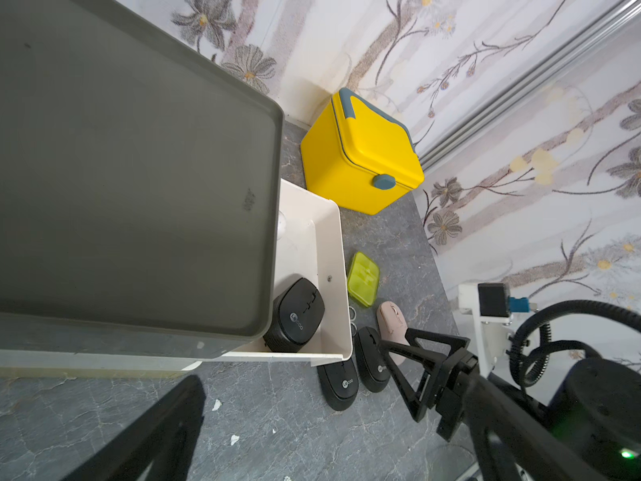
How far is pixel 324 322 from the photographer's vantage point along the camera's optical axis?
34.8 cm

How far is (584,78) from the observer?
23.95 inches

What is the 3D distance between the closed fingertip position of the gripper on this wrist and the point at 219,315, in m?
0.084

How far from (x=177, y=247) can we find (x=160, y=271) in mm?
16

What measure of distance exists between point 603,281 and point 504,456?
29.15 inches

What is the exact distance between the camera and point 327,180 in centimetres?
50.0

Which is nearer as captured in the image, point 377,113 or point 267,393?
point 267,393

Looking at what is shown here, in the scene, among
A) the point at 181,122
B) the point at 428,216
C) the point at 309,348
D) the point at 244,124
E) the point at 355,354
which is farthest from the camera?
the point at 428,216

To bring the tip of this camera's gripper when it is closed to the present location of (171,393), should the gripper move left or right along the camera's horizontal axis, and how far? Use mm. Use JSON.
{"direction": "left", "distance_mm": 49}

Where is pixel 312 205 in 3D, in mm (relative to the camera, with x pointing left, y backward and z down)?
(9, -378, -47)

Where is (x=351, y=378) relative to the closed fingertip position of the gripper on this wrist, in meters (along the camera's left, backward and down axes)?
(-0.044, -0.307, 0.144)

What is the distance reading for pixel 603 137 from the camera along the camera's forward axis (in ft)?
1.883

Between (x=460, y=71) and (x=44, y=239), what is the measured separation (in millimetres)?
813

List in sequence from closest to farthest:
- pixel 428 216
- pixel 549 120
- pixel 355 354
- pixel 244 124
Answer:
1. pixel 244 124
2. pixel 355 354
3. pixel 549 120
4. pixel 428 216

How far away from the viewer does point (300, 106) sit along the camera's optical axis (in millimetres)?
648

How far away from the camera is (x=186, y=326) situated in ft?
0.467

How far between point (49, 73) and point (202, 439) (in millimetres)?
318

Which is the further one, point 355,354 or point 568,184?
point 568,184

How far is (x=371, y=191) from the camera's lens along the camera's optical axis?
55.5cm

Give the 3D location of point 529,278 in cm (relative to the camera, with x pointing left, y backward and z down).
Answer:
(-53.6, -66.6, 9.1)

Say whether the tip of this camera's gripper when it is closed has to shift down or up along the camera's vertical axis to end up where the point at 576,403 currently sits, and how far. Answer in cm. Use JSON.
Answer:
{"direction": "down", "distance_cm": 5.4}

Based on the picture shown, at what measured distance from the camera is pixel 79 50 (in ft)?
0.545

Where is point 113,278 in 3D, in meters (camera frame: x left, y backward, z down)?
(0.098, -0.133, 0.017)

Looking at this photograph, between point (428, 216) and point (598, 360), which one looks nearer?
point (598, 360)

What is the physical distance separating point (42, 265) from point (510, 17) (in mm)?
830

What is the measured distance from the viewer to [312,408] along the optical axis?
37.9 centimetres
